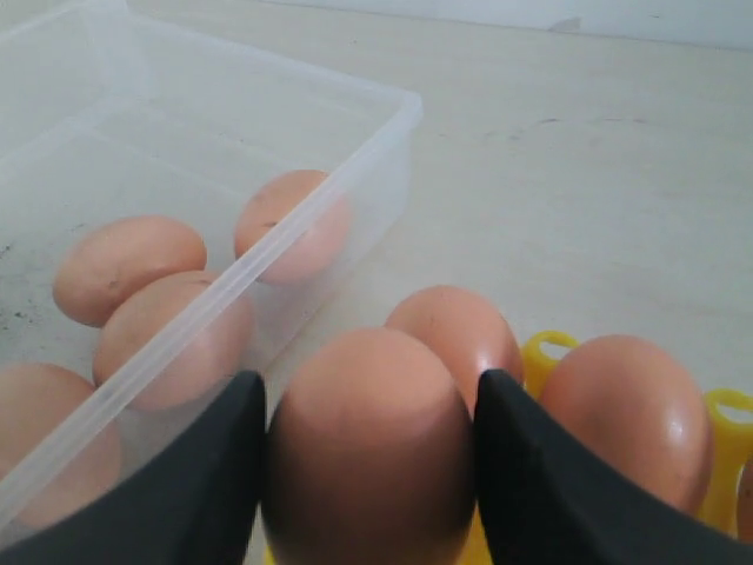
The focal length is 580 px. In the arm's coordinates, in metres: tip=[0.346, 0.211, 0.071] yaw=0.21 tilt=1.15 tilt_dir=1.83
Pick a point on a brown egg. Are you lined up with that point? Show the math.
Brown egg: at (366, 471)
Spot straight below the gripper: (371, 412)
Offset right in the image ≈ 0.001 m
Offset up in the image ≈ -0.022 m
Image right, in the arm's axes = (cos(yaw), sin(yaw)) = (cos(0.21), sin(0.21)) = (0.978, 0.208)
Image up, in the arm's axes = (-sin(yaw), cos(yaw)) = (-0.208, 0.978)
Move = offset right × image right + offset up × image up = 0.001 × (0.978, 0.208) + (-0.022) × (-0.208, 0.978) = (0.006, -0.021) m
New position = tip + move = (0.346, 0.211) + (0.006, -0.021) = (0.352, 0.190) m
Distance to move = √(0.006² + (-0.021)²) = 0.022 m
Lined up (within 0.02 m)? 0.022 ≥ 0.02, so no
